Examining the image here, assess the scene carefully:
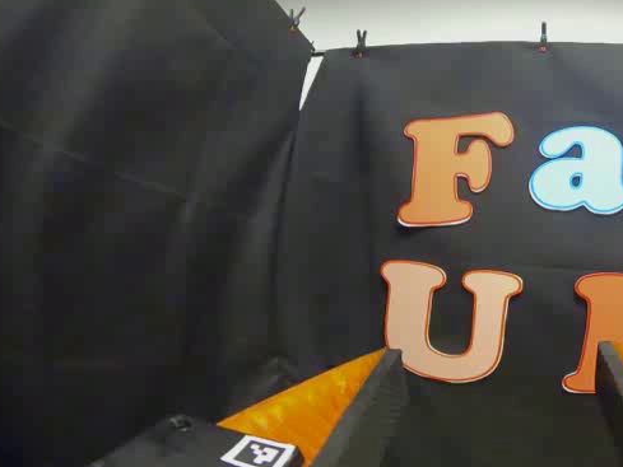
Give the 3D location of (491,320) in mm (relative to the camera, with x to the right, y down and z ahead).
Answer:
(334, 204, 723)

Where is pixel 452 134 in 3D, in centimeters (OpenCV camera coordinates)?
(32.3, -26.2, 86.5)

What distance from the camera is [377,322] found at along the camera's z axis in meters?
0.869

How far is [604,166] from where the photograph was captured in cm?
63.5

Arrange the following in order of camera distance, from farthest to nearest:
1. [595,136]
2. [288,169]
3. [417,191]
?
[288,169] → [417,191] → [595,136]

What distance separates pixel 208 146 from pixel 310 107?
1.387 feet

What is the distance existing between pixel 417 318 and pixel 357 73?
2.649 feet

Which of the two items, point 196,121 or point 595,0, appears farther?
point 595,0

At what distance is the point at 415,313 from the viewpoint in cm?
82.0

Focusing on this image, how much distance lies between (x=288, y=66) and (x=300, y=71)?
0.063 metres

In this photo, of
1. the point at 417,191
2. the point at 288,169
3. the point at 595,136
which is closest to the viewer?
the point at 595,136

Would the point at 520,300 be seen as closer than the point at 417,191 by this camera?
Yes

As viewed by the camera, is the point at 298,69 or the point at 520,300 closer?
the point at 520,300

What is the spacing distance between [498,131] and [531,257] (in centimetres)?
34.0

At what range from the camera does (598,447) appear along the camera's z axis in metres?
0.556

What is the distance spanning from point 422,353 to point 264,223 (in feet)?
1.617

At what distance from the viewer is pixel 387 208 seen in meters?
0.912

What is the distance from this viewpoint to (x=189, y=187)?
2.629ft

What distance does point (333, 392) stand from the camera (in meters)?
0.123

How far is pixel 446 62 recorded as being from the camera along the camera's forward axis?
95.7 centimetres

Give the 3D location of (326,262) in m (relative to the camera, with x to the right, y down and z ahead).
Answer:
(0.034, 0.078, 0.966)

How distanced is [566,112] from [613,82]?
0.160 meters

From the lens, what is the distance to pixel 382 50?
1112 mm
